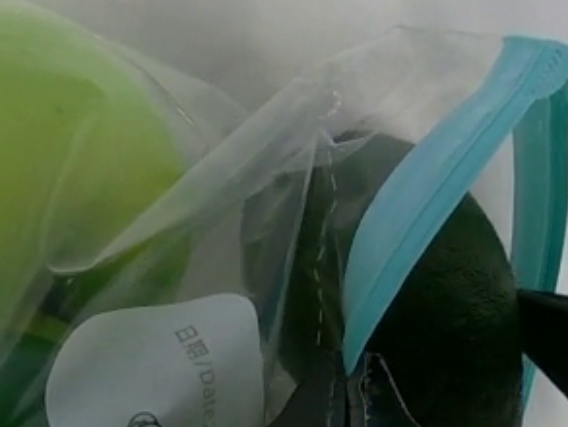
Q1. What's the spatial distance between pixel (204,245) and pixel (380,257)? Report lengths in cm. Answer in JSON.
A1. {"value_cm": 4}

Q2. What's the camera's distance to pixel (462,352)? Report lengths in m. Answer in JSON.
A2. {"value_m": 0.16}

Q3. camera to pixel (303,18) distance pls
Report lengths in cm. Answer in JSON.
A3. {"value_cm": 20}

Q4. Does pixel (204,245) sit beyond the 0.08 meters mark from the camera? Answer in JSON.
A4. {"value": true}

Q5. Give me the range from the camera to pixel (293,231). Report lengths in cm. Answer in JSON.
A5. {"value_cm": 15}

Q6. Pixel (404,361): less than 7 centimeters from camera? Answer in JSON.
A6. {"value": false}

